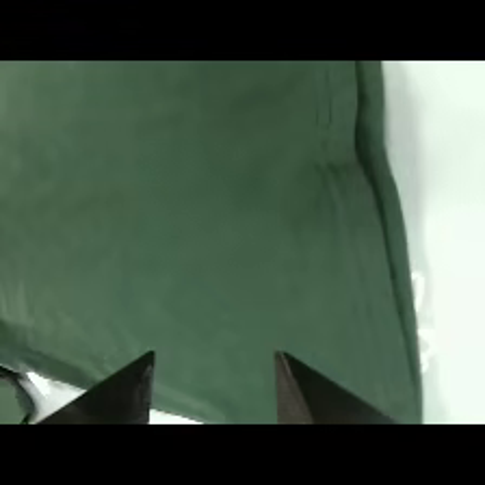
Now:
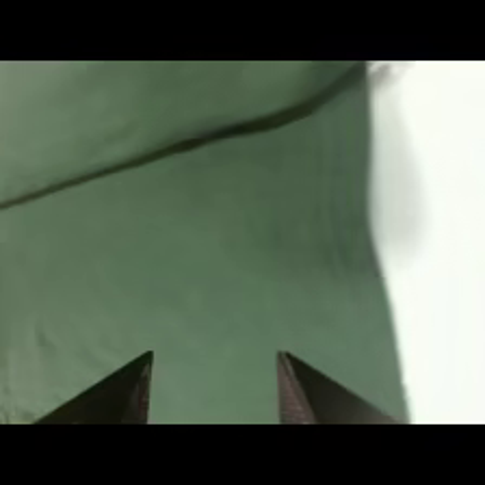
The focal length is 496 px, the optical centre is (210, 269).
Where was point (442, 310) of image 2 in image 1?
out of view
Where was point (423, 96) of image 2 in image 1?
out of view
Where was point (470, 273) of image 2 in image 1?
out of view
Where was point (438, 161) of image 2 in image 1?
out of view
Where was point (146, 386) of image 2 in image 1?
on the gripper
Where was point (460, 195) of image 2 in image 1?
out of view
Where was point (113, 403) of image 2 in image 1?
on the gripper
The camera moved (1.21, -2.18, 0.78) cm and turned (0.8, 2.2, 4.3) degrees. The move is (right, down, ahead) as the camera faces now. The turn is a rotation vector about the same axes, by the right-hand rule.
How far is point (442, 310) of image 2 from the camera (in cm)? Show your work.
In image 1: out of view, so can't triangulate
Depth ≈ 19.2 cm
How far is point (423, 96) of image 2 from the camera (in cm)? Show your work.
In image 1: out of view, so can't triangulate
Depth ≈ 17.3 cm
